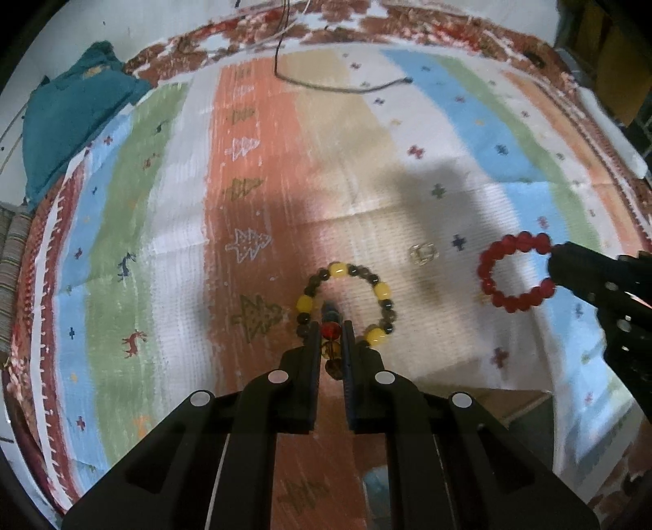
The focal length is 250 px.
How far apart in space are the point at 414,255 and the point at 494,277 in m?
0.084

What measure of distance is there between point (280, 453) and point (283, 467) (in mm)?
12

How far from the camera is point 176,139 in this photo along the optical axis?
0.267 meters

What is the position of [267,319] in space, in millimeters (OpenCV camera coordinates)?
(-49, 39, 187)

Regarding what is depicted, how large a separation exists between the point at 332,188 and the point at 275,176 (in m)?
0.060

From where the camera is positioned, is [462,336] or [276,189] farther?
[276,189]

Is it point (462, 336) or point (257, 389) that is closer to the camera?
point (257, 389)

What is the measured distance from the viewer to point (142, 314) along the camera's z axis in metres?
0.187

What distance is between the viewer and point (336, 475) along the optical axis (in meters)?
0.143

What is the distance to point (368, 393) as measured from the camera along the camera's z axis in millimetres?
69

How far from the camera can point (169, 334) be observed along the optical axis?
0.595 feet

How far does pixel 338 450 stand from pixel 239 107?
409 millimetres

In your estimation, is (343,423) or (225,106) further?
(225,106)

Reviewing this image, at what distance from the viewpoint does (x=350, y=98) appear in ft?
0.944

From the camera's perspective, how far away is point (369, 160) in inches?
9.64

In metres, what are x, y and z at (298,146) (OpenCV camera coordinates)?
(-0.035, -0.137, 0.255)

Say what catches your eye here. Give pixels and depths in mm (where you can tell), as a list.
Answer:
- black cable (338, 89)
- multicoloured bead bracelet (331, 332)
- small clear ring (423, 254)
- red bracelet (515, 271)
- yellow-and-dark bead bracelet (346, 300)
- striped cloth (261, 171): 241 mm

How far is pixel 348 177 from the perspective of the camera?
237mm
